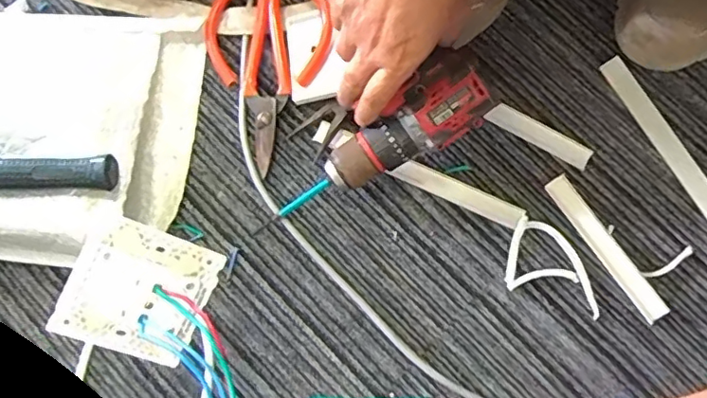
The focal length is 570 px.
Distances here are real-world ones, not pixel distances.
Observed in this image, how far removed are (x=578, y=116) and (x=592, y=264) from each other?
0.140m

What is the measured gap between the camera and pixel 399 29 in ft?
1.301

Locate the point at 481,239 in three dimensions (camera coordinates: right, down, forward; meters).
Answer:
(0.116, 0.037, 0.513)

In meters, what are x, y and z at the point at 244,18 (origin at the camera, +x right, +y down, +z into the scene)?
(-0.104, -0.171, 0.535)

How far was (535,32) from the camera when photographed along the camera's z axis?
1.800ft

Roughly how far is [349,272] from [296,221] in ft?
0.218

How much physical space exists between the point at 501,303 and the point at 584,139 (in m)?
0.173

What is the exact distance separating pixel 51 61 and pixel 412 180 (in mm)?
348

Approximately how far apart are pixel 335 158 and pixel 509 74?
19.2cm

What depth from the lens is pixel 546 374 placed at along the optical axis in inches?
19.50

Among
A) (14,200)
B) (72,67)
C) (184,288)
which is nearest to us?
(184,288)

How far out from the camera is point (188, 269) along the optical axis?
1.241ft

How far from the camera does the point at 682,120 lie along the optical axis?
542mm

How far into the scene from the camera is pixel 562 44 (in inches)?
21.46

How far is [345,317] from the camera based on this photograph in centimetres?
50.1

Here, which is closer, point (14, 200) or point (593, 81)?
point (14, 200)

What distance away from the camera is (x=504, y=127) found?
52.9 cm

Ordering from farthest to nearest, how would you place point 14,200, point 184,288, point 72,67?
1. point 72,67
2. point 14,200
3. point 184,288

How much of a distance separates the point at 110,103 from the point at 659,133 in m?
0.502

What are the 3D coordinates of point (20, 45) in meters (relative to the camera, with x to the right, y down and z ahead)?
(-0.309, -0.142, 0.525)

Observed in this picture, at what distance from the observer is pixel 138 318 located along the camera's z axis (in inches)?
13.88

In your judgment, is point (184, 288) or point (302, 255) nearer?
point (184, 288)
